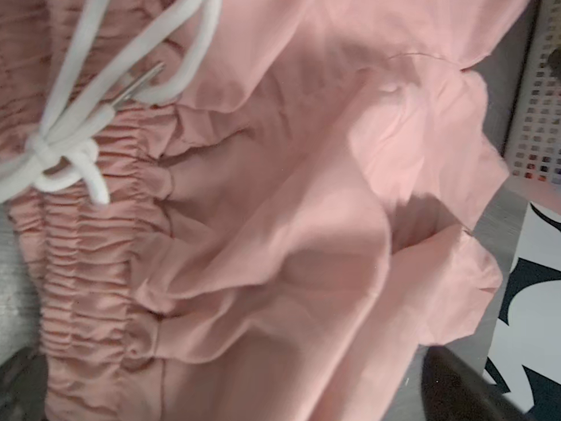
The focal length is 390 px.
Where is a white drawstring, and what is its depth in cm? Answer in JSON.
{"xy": [62, 139], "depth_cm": 10.8}
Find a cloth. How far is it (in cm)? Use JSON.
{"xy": [246, 297], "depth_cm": 13.3}
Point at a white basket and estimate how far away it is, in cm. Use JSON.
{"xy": [560, 162], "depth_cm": 44.1}
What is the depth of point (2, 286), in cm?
12.9
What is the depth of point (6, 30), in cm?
11.5
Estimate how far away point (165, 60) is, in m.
0.124
